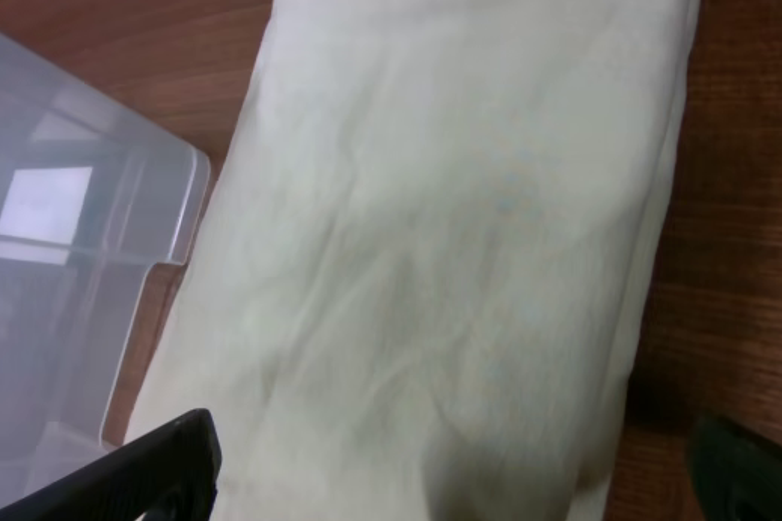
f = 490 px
The gap from the gripper tips to the white cloth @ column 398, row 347 is around 0.06 m.
To point right at the container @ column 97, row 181, I need to shift 0.17 m to the left and 0.01 m up.
The fingertips would draw level with the container after a forward move of 0.15 m.
